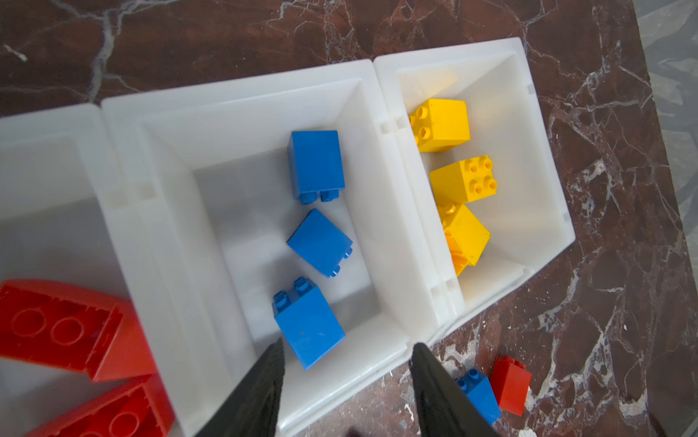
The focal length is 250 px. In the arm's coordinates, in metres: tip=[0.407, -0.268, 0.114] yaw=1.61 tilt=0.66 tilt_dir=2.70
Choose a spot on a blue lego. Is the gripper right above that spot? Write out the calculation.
Blue lego: pixel (304, 314)
Going straight down, the gripper lands at: (313, 314)
Offset right in the picture: about -0.006 m
Offset up in the picture: about 0.000 m
Picture right, in the arm's axes = (cos(yaw), sin(yaw)) = (cos(1.61), sin(1.61)) = (-0.039, 0.999)
Picture up, in the arm's axes = (-sin(yaw), cos(yaw)) = (-0.999, -0.039)
Move = offset right * picture right + offset up * picture up = -0.006 * (-0.039, 0.999) + 0.000 * (-0.999, -0.039) = (0.000, -0.006) m
Goal = tip + move = (0.407, -0.268) + (0.000, -0.006) = (0.407, -0.274) m
Distance to move = sqrt(0.000^2 + (-0.006)^2) = 0.006 m
Lined up (within 0.02 m)? 0.006 < 0.02, so yes
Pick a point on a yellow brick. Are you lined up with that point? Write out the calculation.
Yellow brick: pixel (440, 119)
Going straight down, the gripper lands at: (313, 314)
Offset right in the picture: about 0.101 m
Offset up in the picture: about 0.135 m
Picture right, in the arm's axes = (cos(yaw), sin(yaw)) = (cos(1.61), sin(1.61)) = (-0.039, 0.999)
Picture up, in the arm's axes = (-sin(yaw), cos(yaw)) = (-0.999, -0.039)
Move = offset right * picture right + offset up * picture up = 0.101 * (-0.039, 0.999) + 0.135 * (-0.999, -0.039) = (-0.139, 0.096) m
Goal = tip + move = (0.407, -0.268) + (-0.139, 0.096) = (0.268, -0.172) m
Distance to move = sqrt((-0.139)^2 + 0.096^2) = 0.169 m
Lined up (within 0.02 m)? 0.169 >= 0.02, so no
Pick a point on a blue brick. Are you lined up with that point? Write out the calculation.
Blue brick: pixel (318, 241)
Going straight down, the gripper lands at: (313, 314)
Offset right in the picture: about 0.007 m
Offset up in the picture: about 0.043 m
Picture right, in the arm's axes = (cos(yaw), sin(yaw)) = (cos(1.61), sin(1.61)) = (-0.039, 0.999)
Picture up, in the arm's axes = (-sin(yaw), cos(yaw)) = (-0.999, -0.039)
Move = offset right * picture right + offset up * picture up = 0.007 * (-0.039, 0.999) + 0.043 * (-0.999, -0.039) = (-0.043, 0.005) m
Goal = tip + move = (0.407, -0.268) + (-0.043, 0.005) = (0.364, -0.263) m
Distance to move = sqrt((-0.043)^2 + 0.005^2) = 0.043 m
Lined up (within 0.02 m)? 0.043 >= 0.02, so no
